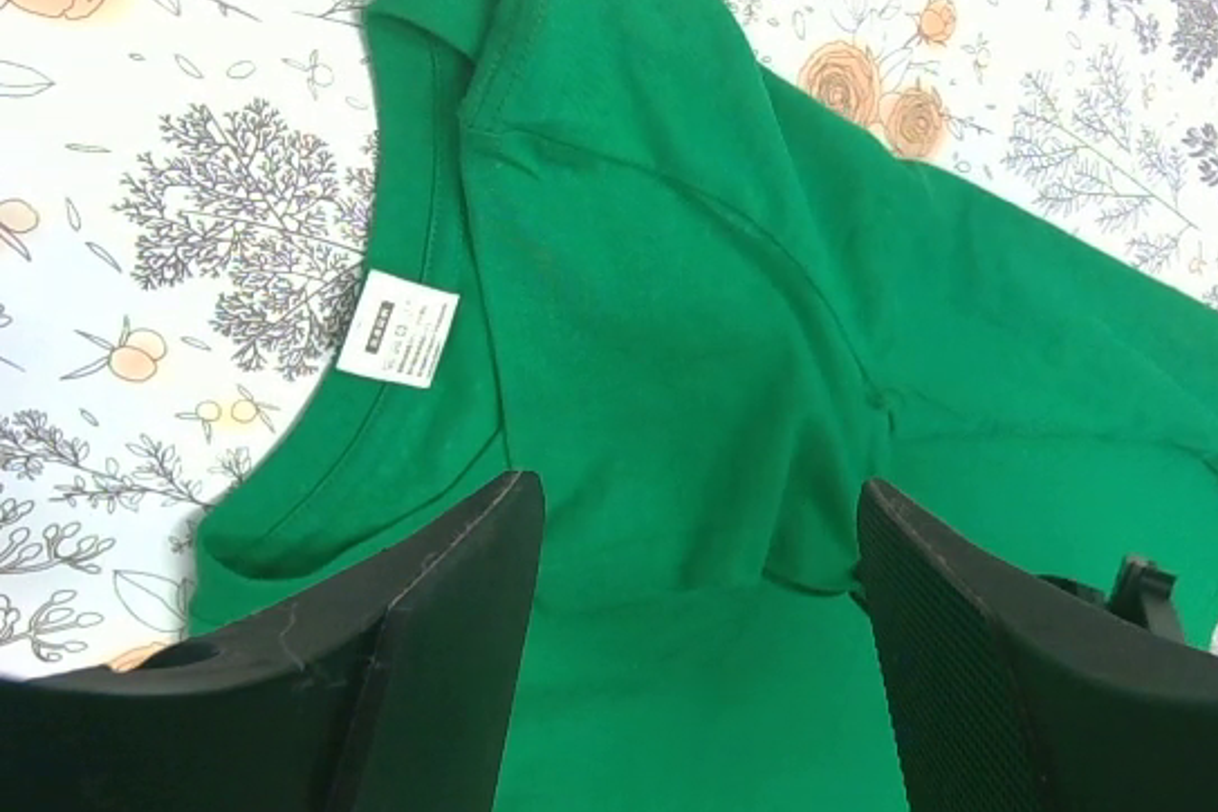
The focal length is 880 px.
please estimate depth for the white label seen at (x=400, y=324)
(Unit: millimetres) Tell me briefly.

From the lens, the white label seen at (x=400, y=324) is about 259 millimetres away.

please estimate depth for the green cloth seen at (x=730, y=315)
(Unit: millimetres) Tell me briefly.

From the lens, the green cloth seen at (x=730, y=315) is about 310 millimetres away.

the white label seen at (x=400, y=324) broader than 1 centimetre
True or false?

True.

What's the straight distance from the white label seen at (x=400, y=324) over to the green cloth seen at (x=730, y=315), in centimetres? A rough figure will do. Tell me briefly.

The white label seen at (x=400, y=324) and the green cloth seen at (x=730, y=315) are 11 centimetres apart.

